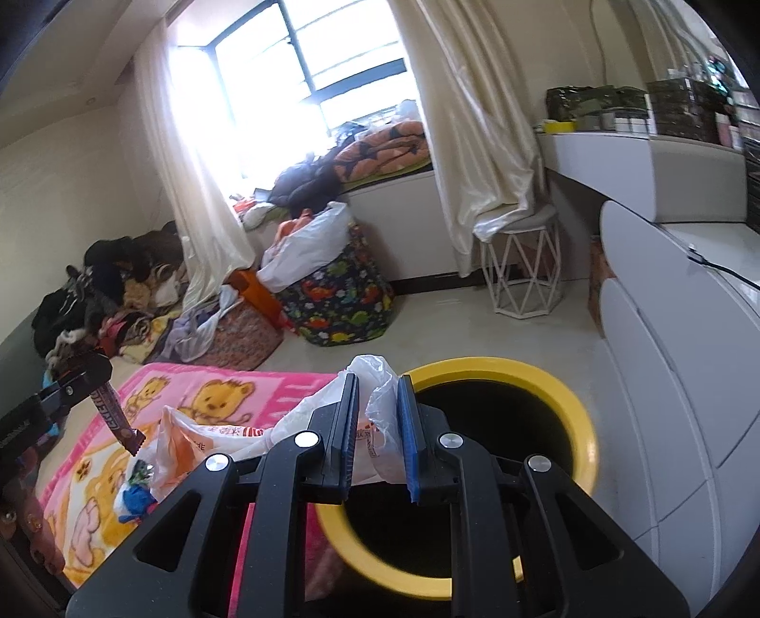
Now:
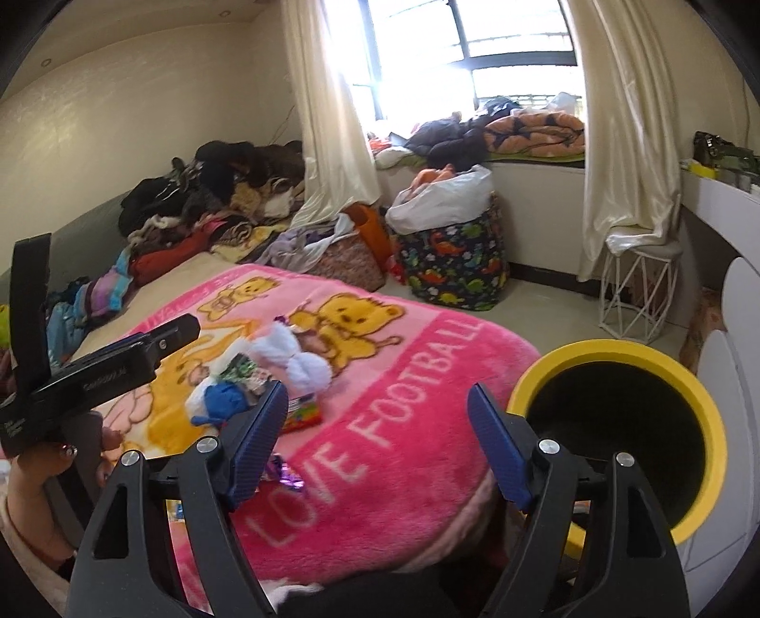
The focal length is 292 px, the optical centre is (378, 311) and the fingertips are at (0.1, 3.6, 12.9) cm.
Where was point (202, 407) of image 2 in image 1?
[124, 508]
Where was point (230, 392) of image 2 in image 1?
[138, 492]
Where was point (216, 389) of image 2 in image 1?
[129, 492]
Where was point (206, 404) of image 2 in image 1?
[126, 505]
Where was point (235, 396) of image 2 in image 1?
[142, 495]
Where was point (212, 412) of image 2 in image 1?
[131, 510]
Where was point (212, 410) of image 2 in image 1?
[131, 508]
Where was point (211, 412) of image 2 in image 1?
[131, 510]
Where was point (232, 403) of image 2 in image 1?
[141, 501]
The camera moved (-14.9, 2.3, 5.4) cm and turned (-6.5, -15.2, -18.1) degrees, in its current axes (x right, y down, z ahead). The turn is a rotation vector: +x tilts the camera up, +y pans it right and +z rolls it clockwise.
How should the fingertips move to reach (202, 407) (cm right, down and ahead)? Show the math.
Match in image 1: (124, 508)
Lens distortion: too large to triangulate
Estimated depth ≈ 28.1 cm
Right of the camera ≈ -20.5 cm
Down from the camera ≈ 11.2 cm
From the fingertips = (right, down, depth) - fingertips = (-20.5, 11.2, 28.1) - (0.1, 3.6, 12.9) = (-20.6, 7.6, 15.2) cm
Would closing now pinch that exact spot? no
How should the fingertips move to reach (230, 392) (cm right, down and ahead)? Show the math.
Match in image 1: (138, 492)
Lens distortion: too large to triangulate
Estimated depth ≈ 30.2 cm
Right of the camera ≈ -17.3 cm
Down from the camera ≈ 9.5 cm
From the fingertips = (right, down, depth) - fingertips = (-17.3, 9.5, 30.2) - (0.1, 3.6, 12.9) = (-17.4, 5.9, 17.3) cm
Would closing now pinch that exact spot? no
